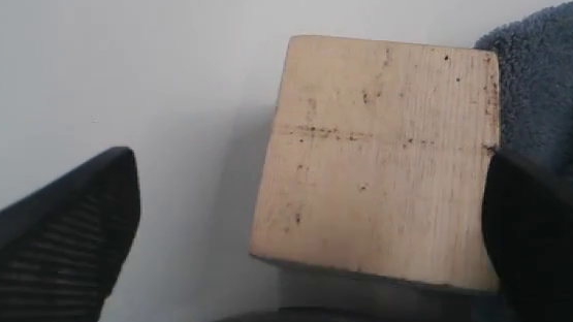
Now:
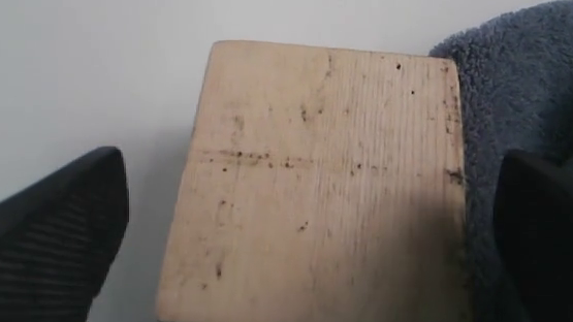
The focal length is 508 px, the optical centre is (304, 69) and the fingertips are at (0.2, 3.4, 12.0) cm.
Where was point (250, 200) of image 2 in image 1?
[322, 165]
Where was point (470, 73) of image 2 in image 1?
[511, 62]
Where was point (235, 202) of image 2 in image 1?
[310, 166]
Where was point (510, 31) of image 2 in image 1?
[549, 24]
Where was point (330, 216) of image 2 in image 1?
[386, 179]
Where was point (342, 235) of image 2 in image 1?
[395, 195]
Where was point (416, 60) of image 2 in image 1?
[462, 52]
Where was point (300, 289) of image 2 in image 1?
[361, 235]
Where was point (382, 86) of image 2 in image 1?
[432, 74]
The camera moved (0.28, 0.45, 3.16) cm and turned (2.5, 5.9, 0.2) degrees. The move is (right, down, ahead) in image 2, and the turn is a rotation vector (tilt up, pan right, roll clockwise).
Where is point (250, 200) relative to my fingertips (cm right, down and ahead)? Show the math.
Same point in image 1: (322, 165)
Lens distortion: small
Without the rotation = (322, 165) rotated by (-2.5, -5.9, -0.2) degrees = (270, 188)
Parallax in x = 270 - 250 = 20 px
Pixels from centre = 270 - 304 = -34 px
Depth = (focal length * move right - pixels from centre * move ahead) / parallax = (508 * 0.28 - (-34) * 3.16) / 20 = (142.24 - (-107.44)) / 20 = 249.68 / 20 = 12.5 cm
Right of the camera = (x - centre x) * depth / focal length = (250 - 304) * 12.5 / 508 = -1.3 cm
Down from the camera = (y - centre y) * depth / focal length = (200 - 69) * 12.5 / 508 = 3.2 cm
Offset = (right, down, depth) - fingertips = (-1.3, 3.2, 12.5) - (0.2, 3.4, 12.0) = (-1.5, -0.2, 0.5) cm
Would the fingertips close on that exact spot? yes
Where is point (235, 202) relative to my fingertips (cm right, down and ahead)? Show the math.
Same point in image 1: (310, 166)
Lens distortion: small
Without the rotation = (310, 166) rotated by (-2.5, -5.9, -0.2) degrees = (258, 190)
Parallax in x = 258 - 235 = 23 px
Pixels from centre = 258 - 304 = -46 px
Depth = (focal length * move right - pixels from centre * move ahead) / parallax = (508 * 0.28 - (-46) * 3.16) / 23 = (142.24 - (-145.36)) / 23 = 287.6 / 23 = 12.5 cm
Right of the camera = (x - centre x) * depth / focal length = (235 - 304) * 12.5 / 508 = -1.7 cm
Down from the camera = (y - centre y) * depth / focal length = (202 - 69) * 12.5 / 508 = 3.3 cm
Offset = (right, down, depth) - fingertips = (-1.7, 3.3, 12.5) - (0.2, 3.4, 12.0) = (-1.9, -0.1, 0.5) cm
Would the fingertips close on that exact spot? maybe
